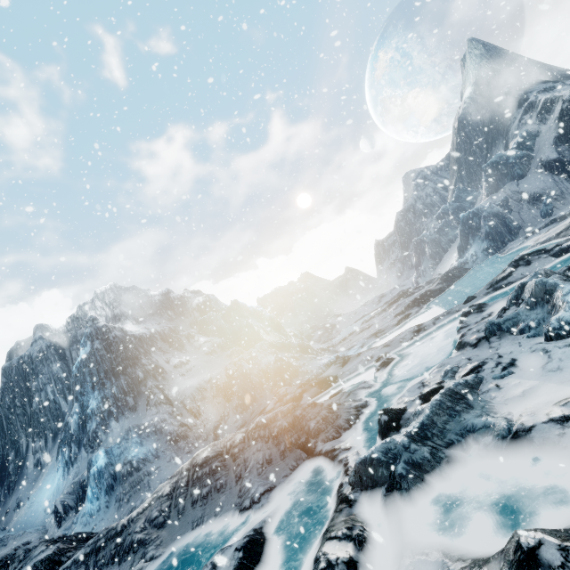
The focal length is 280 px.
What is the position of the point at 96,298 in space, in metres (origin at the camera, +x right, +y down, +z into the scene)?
(-31.35, 2.30, 47.44)

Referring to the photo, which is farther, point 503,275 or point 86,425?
point 86,425

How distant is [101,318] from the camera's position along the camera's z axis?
45406 mm

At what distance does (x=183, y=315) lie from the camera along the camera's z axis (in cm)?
4947

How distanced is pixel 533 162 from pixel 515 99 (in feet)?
55.1

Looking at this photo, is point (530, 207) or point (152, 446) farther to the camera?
point (530, 207)

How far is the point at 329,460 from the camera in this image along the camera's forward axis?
27.3 feet

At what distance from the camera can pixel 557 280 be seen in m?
8.09

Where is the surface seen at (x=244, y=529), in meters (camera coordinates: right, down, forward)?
(-1.09, 6.56, 7.65)

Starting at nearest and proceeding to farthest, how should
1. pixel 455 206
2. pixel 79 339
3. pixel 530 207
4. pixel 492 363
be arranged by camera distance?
1. pixel 492 363
2. pixel 530 207
3. pixel 79 339
4. pixel 455 206

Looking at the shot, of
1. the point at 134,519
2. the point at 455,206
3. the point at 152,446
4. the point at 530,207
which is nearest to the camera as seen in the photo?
the point at 134,519

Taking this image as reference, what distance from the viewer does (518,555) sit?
9.31 feet

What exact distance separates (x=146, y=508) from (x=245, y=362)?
15.8m

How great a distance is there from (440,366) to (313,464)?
208 inches

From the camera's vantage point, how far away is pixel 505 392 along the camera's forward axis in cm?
639

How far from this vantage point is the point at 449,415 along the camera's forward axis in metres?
6.39

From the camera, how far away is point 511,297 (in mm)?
10133

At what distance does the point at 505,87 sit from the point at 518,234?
103 feet

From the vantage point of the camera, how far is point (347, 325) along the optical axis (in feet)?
236

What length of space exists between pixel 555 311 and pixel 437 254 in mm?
43780

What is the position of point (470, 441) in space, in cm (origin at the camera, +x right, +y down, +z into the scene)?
(367, 308, 562)

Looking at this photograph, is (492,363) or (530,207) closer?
(492,363)

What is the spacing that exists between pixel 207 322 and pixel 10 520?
28.1 metres
